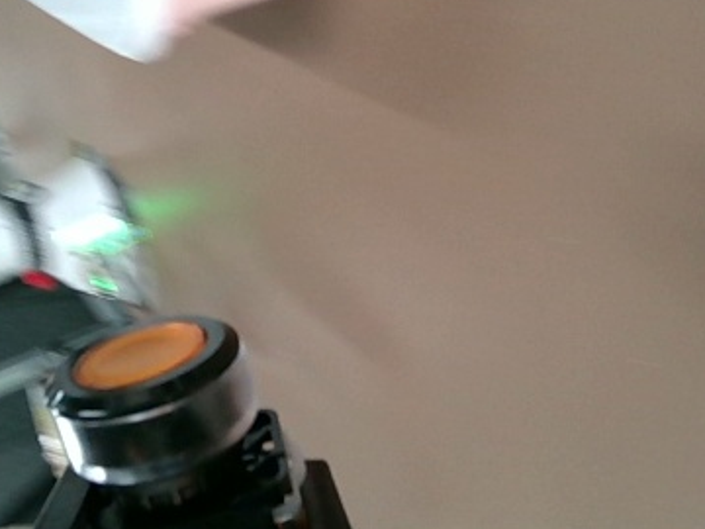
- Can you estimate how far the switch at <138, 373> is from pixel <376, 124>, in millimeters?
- 429 mm
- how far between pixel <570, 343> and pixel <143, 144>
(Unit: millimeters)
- 613 mm
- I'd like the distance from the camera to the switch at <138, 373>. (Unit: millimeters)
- 132 mm
